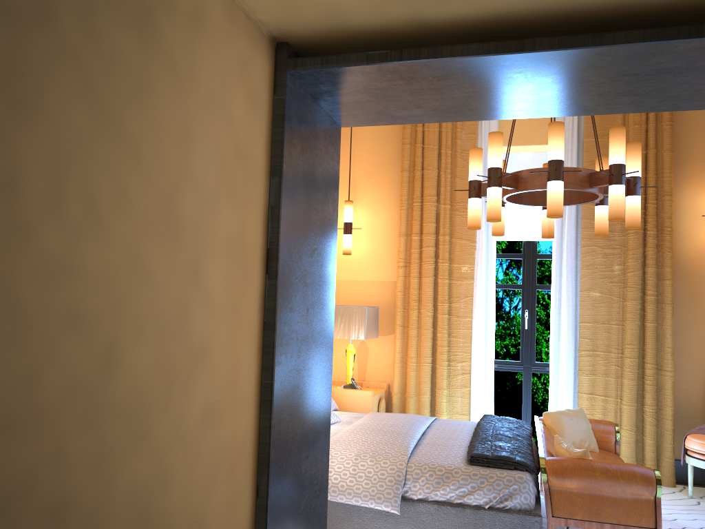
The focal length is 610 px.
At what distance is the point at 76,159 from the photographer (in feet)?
3.43

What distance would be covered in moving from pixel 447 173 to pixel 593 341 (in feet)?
6.64

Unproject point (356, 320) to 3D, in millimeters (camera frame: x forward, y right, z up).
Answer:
(5416, 34, -384)

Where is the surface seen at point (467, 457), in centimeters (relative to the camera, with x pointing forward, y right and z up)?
(350, 66, -103)

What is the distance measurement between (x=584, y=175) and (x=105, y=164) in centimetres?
310

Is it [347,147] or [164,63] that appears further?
[347,147]

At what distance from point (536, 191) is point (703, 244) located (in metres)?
2.18

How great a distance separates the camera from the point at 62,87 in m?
1.01

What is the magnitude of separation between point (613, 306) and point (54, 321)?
204 inches

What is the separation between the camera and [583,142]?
5.61m

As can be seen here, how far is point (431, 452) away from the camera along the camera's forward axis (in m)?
3.70

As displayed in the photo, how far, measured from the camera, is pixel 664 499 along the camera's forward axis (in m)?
4.73

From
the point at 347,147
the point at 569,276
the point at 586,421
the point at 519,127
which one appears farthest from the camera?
the point at 347,147

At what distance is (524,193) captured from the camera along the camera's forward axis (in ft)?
13.6

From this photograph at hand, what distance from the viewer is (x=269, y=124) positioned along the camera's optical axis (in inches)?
71.9

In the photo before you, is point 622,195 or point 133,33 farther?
point 622,195

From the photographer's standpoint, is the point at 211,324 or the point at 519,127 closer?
the point at 211,324

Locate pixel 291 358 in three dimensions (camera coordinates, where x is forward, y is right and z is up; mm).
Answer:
(1929, -193, -256)

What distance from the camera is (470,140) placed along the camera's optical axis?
227 inches

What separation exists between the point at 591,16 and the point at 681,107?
0.63m

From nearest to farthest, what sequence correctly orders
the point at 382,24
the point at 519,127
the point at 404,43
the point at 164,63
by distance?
1. the point at 164,63
2. the point at 382,24
3. the point at 404,43
4. the point at 519,127

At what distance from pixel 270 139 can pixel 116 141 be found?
0.73 metres

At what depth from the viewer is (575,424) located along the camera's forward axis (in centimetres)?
453
